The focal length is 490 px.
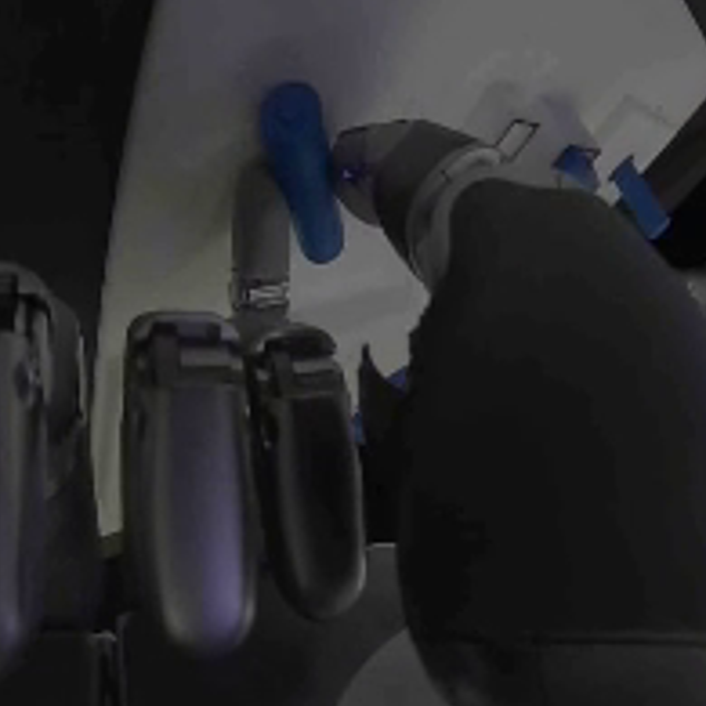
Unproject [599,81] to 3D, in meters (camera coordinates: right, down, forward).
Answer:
(0.106, -0.090, 0.176)

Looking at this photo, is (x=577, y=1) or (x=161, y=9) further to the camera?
(x=577, y=1)

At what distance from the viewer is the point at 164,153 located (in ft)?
0.334

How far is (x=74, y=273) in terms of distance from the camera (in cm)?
11.8

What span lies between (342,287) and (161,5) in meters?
0.134

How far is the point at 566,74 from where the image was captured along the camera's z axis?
0.527 ft

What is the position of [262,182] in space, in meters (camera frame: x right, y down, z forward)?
(-0.024, -0.035, 0.121)

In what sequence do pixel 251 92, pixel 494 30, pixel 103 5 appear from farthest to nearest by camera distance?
pixel 494 30 > pixel 251 92 > pixel 103 5

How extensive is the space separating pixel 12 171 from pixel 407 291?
18.8 centimetres

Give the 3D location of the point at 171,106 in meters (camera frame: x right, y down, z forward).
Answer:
(-0.039, -0.041, 0.093)

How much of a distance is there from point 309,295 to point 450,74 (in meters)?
0.090

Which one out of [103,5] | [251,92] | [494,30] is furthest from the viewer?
[494,30]

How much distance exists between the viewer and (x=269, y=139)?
0.105 metres

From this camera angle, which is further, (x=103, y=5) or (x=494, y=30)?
(x=494, y=30)

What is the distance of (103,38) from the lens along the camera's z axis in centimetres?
7.5

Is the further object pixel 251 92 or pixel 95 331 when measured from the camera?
pixel 95 331

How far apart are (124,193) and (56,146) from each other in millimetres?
20

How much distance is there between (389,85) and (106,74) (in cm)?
7.3

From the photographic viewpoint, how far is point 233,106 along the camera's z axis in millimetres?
102

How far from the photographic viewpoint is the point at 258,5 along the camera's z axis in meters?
0.085

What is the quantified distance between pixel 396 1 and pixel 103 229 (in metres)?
0.085

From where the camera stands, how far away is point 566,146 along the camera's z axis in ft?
0.541

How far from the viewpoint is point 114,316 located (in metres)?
0.137
